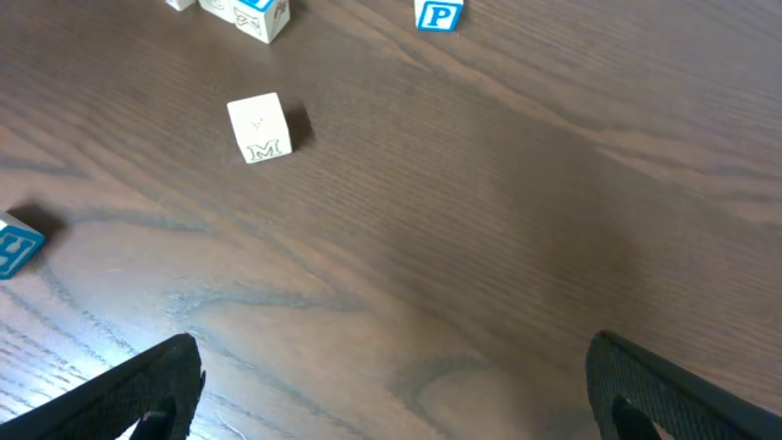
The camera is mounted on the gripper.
forward TCP travel left to the cube at [253, 22]:
23.3 cm.
range to the block at [257, 114] from gripper tips:
19.1 cm.
lateral gap from the jaws to the cube at [253, 22]:
Left by 9.5 cm.
